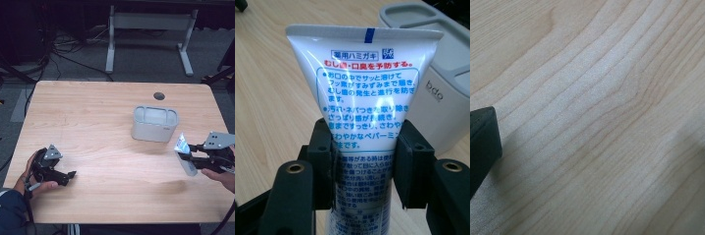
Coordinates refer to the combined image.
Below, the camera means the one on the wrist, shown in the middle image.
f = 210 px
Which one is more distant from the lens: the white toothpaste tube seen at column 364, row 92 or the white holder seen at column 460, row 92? white holder
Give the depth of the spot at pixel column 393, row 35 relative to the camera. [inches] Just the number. 3.1
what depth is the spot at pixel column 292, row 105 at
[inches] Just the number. 11.1
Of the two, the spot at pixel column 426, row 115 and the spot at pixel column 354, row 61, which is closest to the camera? spot at pixel column 354, row 61
